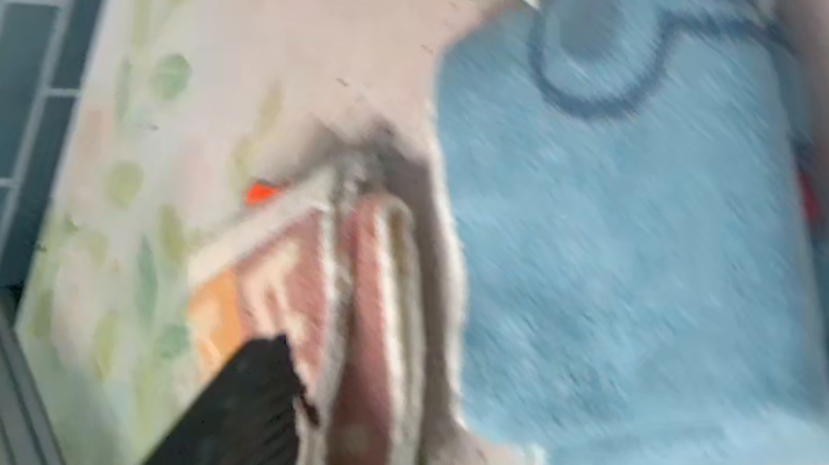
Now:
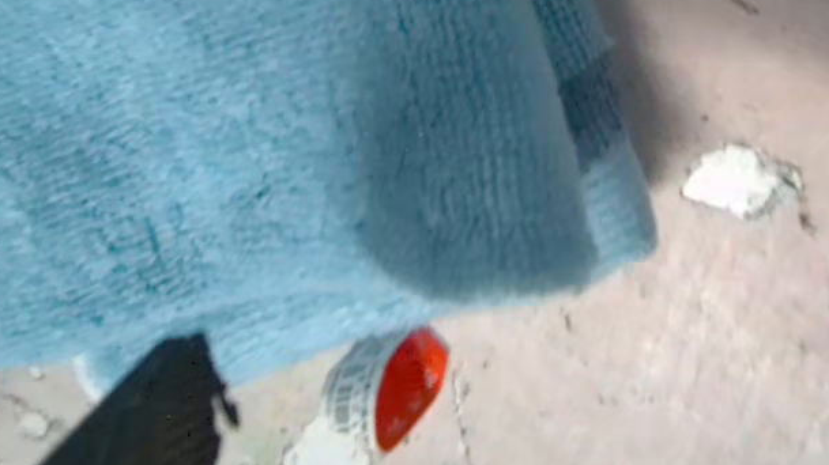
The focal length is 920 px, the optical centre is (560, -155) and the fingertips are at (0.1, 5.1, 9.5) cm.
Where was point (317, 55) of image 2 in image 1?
[700, 279]
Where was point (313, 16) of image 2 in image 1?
[700, 257]
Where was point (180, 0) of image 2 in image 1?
[632, 235]
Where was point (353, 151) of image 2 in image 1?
[710, 337]
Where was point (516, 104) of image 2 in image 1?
[798, 324]
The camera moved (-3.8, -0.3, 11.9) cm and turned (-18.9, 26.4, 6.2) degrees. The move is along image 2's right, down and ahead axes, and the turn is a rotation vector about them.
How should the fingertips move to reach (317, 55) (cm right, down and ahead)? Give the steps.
In image 1: (700, 279)
Lens distortion: small, but non-square pixels can throw off triangulation
Estimated depth ≈ 12.0 cm
Right of the camera = (x - centre x) × depth / focal length = (317 - 560) × 12.0 / 920 = -3.2 cm
Down from the camera = (y - centre y) × depth / focal length = (55 - (-155)) × 12.0 / 920 = 2.7 cm
From the fingertips = (right, down, depth) - fingertips = (-3.2, 2.7, 12.0) - (0.1, 5.1, 9.5) = (-3.3, -2.4, 2.5) cm
Between the fingers? no
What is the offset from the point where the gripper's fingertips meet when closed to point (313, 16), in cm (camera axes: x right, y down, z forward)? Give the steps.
In image 1: (700, 257)
Lens distortion: small, but non-square pixels can throw off triangulation
Estimated depth ≈ 11.9 cm
Right of the camera = (x - centre x) × depth / focal length = (313 - 560) × 11.9 / 920 = -3.2 cm
Down from the camera = (y - centre y) × depth / focal length = (16 - (-155)) × 11.9 / 920 = 2.2 cm
From the fingertips = (right, down, depth) - fingertips = (-3.2, 2.2, 11.9) - (0.1, 5.1, 9.5) = (-3.3, -2.9, 2.4) cm
Between the fingers? no
